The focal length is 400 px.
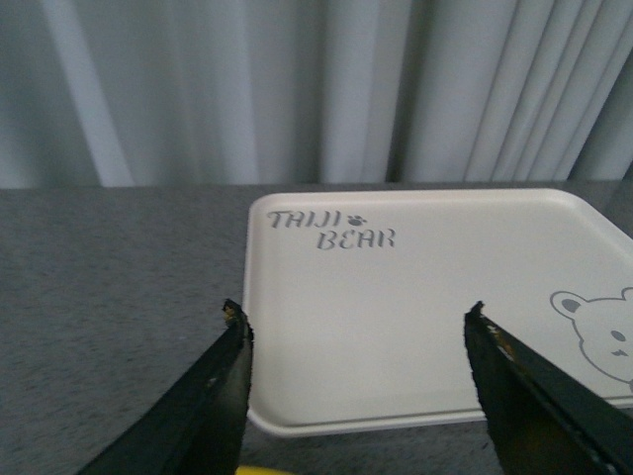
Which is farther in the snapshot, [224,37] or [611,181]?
[611,181]

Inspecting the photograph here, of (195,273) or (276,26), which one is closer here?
(195,273)

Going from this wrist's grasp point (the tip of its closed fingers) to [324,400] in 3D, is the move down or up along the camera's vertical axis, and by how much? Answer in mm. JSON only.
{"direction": "down", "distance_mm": 80}

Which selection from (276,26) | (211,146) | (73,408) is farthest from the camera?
(211,146)

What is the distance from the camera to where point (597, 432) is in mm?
62

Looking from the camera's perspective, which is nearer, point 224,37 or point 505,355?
point 505,355

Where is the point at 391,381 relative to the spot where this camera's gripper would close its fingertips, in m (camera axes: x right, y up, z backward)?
(0.042, -0.073, -0.166)

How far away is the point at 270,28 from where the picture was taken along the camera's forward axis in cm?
38.4

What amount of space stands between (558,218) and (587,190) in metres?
0.101

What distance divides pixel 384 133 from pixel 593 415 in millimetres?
413

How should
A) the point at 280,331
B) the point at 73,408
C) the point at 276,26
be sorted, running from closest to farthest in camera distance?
the point at 73,408 → the point at 280,331 → the point at 276,26

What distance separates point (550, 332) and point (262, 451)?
0.804 feet

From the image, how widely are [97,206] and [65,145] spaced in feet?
0.346

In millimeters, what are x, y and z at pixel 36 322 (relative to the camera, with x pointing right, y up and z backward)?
(-211, -59, -294)

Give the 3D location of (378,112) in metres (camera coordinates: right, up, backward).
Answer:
(0.067, 0.142, -0.427)

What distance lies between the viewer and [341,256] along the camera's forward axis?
14.77 inches

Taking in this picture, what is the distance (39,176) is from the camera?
469mm

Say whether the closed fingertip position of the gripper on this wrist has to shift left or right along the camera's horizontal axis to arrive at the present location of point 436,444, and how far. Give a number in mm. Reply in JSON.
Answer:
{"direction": "right", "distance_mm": 64}

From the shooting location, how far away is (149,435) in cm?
6.2

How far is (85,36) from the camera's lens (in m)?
0.367

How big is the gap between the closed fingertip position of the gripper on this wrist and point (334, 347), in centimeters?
19.4

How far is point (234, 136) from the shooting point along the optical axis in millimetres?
452

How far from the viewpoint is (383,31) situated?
0.382 metres

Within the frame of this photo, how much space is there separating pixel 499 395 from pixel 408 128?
1.433ft

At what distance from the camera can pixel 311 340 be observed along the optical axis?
29.2cm

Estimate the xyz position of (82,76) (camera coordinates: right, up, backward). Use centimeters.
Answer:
(-23.3, 16.6, -38.9)

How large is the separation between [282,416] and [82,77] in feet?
1.229
